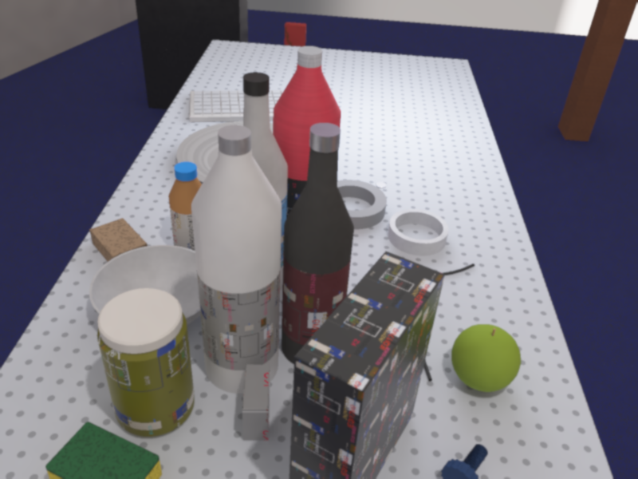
The jar near 147,361 is at a depth of 0.574 metres.
The camera is separated from the bolt near 466,465 by 0.598 metres.
The box near 256,402 has a depth from the camera of 0.625 metres.
Between point 355,274 and point 229,307, the one lying at greater depth is point 355,274.
The distance of the box near 256,402 from point 229,307 is about 0.103 metres.
In this photo, of point 312,358 and point 498,471, the more distant one is point 498,471.
From where the picture was taken, the bottle near 315,246 is about 0.624 metres away.
The camera sees point 239,276 at a depth of 0.595 metres.
